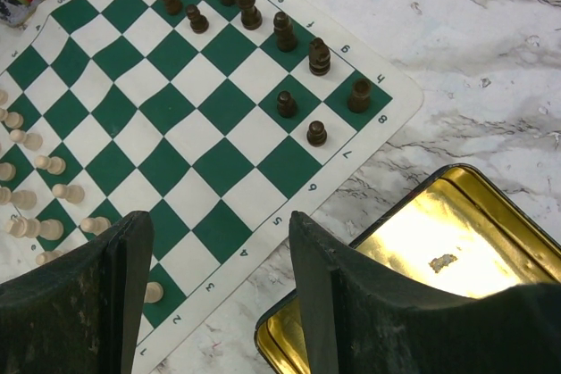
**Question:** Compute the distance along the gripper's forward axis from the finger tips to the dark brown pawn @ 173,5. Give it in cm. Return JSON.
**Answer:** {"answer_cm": 25.7}

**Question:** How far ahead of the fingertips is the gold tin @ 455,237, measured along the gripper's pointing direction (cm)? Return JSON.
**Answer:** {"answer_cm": 5.3}

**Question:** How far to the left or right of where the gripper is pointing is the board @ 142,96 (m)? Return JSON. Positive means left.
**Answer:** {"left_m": 0.075}

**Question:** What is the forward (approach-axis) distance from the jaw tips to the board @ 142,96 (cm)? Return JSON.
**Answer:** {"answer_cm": 19.2}

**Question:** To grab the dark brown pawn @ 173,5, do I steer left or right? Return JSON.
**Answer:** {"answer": "left"}

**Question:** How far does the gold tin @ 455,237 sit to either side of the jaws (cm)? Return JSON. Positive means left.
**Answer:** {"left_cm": -15.8}

